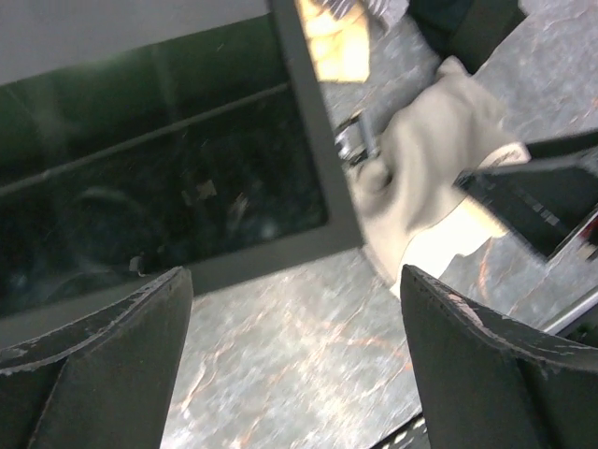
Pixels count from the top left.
1. Estimate the real-world distance between the spot at pixel [199, 107] and the spot at pixel [214, 168]. (Unit: cm) Tell me briefly.
Around 3.6 centimetres, point to point.
2. If I'm looking through this camera, how far away is the spot at pixel [214, 168] in cm? Answer in a sentence.
I'd say 22.5 centimetres.
3. The spot at pixel [10, 327] vs the spot at pixel [381, 276]: is the first one farther from the camera? Yes or no?
No
